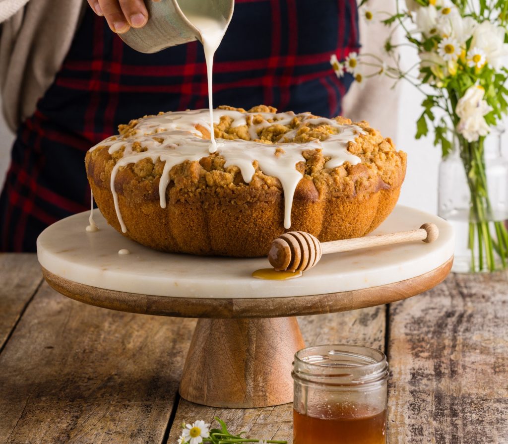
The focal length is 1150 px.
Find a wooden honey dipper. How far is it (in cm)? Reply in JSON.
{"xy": [312, 249], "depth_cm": 80.9}
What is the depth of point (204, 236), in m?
0.866
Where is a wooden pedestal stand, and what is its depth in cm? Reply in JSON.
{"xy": [232, 324], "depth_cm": 89.5}
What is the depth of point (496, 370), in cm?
94.5
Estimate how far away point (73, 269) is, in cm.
85.4
